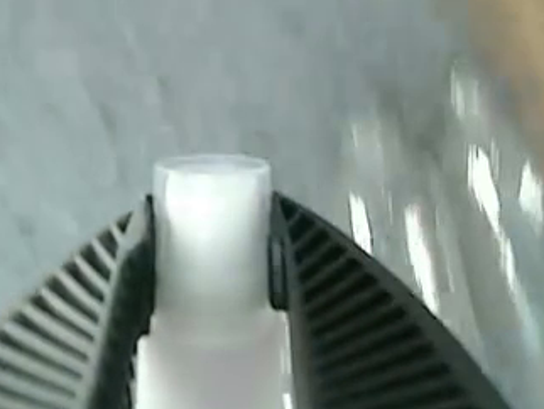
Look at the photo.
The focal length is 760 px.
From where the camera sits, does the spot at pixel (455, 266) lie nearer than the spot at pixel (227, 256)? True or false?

false

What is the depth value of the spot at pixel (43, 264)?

I'd say 0.283m.

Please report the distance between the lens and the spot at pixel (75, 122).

Looks like 0.293m.

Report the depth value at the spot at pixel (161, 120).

Around 0.287m.

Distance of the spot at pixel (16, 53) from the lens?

Roughly 0.305m from the viewpoint.

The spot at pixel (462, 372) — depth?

Maybe 0.094m.

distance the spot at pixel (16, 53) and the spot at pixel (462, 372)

Roughly 0.259m.

